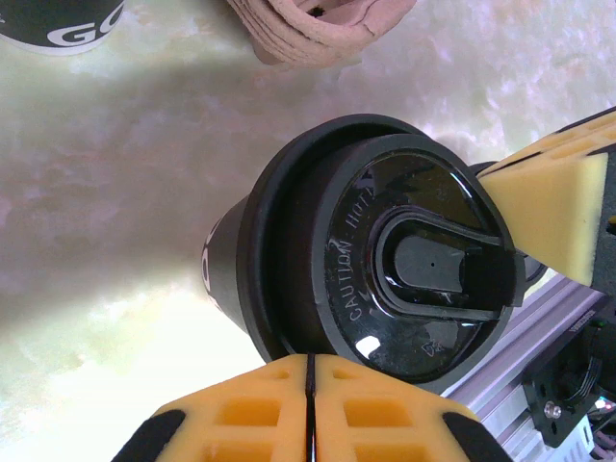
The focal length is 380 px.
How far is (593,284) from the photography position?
10.1cm

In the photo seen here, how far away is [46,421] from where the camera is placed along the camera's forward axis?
0.519 feet

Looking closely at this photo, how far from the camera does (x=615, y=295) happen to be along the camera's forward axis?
3.91 inches

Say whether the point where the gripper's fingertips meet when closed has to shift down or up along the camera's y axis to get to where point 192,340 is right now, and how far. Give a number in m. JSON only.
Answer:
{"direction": "down", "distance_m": 0.025}

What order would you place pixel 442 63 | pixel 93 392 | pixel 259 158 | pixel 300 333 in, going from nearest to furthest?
pixel 300 333, pixel 93 392, pixel 259 158, pixel 442 63

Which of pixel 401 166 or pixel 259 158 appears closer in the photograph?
pixel 401 166

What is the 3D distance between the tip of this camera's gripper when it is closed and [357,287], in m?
0.019

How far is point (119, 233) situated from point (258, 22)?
0.373 feet

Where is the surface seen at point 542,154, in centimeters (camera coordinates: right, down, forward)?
(7.2, -2.3, 11.5)

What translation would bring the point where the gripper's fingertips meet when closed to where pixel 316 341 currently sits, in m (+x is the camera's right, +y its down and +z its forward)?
(0.001, -0.003, -0.005)

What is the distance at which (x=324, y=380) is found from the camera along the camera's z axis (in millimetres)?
74

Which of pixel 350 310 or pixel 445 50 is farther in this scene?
pixel 445 50

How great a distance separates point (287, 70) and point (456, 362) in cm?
18.4

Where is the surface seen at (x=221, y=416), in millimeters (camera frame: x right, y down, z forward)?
(-15, 32, 65)

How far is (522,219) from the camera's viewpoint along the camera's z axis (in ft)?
0.366

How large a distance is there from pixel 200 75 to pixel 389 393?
0.610 feet

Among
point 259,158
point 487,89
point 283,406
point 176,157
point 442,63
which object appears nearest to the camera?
point 283,406

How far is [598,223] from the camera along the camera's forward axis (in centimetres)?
9.4

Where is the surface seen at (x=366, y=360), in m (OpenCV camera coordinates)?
(0.015, 0.033, 0.097)

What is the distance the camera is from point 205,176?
0.197m

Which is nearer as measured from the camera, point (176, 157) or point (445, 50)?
point (176, 157)

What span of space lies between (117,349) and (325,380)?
0.136 metres

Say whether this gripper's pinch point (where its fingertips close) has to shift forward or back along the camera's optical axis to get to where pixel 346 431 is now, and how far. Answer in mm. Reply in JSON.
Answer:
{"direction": "back", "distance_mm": 38}

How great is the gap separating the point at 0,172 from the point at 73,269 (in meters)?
0.049

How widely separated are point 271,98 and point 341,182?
0.144m

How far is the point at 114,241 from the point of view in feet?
0.574

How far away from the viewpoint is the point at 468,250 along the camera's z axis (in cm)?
12.2
